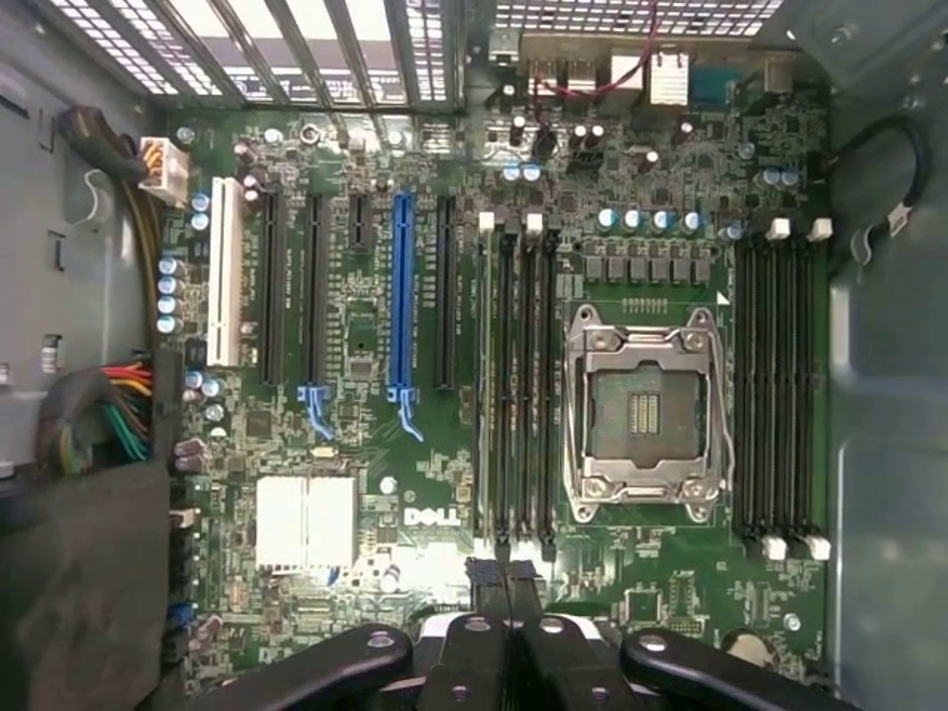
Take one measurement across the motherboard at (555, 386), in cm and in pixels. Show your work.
Actual size ≈ 30.6 cm
Edges: (186, 394), (824, 381)
Apparent size = sqrt((824 - 186)^2 + (394 - 381)^2) = 638 px
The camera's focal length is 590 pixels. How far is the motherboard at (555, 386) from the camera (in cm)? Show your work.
Depth = focal length * actual size / apparent size = 590 * 30.6 / 638 = 28.3 cm
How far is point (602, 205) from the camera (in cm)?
28.5
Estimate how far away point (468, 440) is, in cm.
28.1
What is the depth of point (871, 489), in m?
0.26
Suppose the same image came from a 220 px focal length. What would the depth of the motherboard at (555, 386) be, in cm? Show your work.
Depth = focal length * actual size / apparent size = 220 * 30.6 / 638 = 10.6 cm
